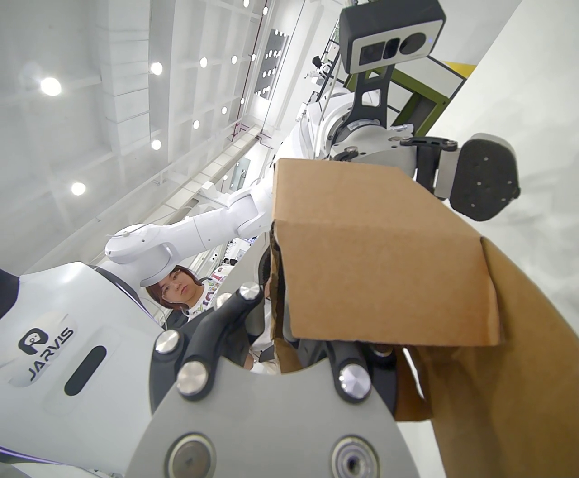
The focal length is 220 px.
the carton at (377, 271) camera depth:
68mm
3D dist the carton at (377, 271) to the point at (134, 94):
5057mm
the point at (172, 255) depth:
512mm
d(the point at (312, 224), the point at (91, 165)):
4838mm
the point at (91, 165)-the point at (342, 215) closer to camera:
the point at (342, 215)
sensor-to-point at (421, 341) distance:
62mm
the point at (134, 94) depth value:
3592mm
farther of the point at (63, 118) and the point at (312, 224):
the point at (63, 118)
